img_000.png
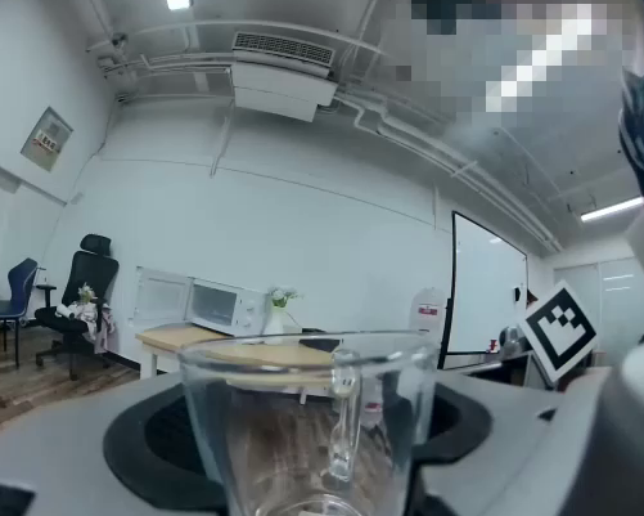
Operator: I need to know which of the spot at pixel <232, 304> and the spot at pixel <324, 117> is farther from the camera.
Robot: spot at pixel <324, 117>
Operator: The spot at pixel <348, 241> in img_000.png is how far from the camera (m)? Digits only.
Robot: 2.00
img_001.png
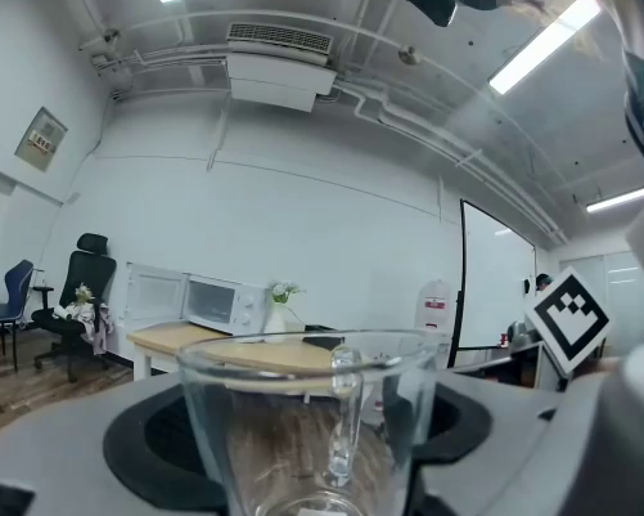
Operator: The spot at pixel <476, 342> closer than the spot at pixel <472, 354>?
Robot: Yes.
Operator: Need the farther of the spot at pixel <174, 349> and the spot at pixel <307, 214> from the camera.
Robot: spot at pixel <307, 214>
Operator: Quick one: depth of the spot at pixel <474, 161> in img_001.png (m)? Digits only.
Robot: 1.98
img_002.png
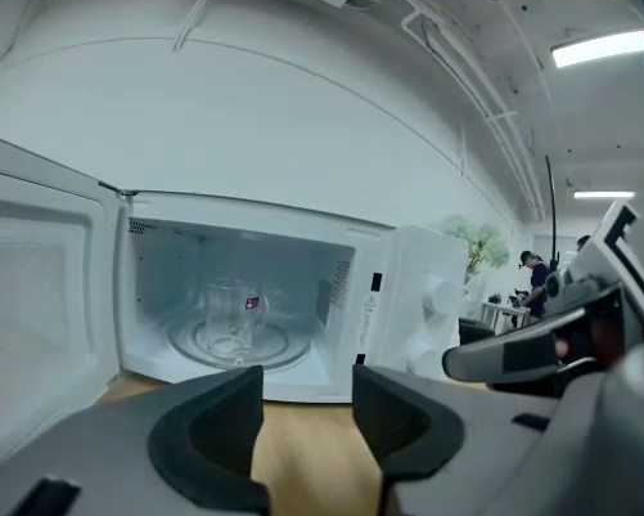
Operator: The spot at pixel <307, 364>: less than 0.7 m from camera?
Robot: Yes.
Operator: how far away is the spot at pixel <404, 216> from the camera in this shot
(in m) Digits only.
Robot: 1.41
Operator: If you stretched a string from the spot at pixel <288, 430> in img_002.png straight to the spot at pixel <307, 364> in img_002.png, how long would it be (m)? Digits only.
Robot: 0.10
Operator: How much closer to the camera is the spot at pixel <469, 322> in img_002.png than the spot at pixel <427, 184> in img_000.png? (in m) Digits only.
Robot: 1.95
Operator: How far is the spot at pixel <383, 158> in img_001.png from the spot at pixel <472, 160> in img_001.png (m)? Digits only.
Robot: 1.13
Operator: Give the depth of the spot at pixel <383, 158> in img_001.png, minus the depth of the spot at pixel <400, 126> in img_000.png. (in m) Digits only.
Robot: 0.45
